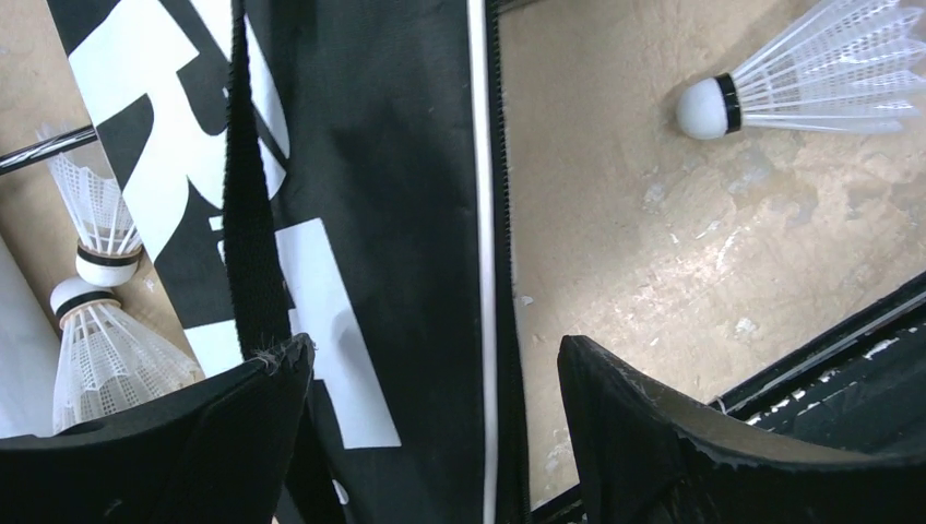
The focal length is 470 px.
1. Reading the picture like a line of English text, which of the shuttlecock at pixel [828, 81] or the white tube at pixel [30, 344] would you reach first?
The white tube
2. If the white tube at pixel [30, 344] and the shuttlecock at pixel [828, 81] traded places in a tray, with the white tube at pixel [30, 344] moving to where the shuttlecock at pixel [828, 81] is, which way in the image would the white tube at pixel [30, 344] move, right or left?
Right
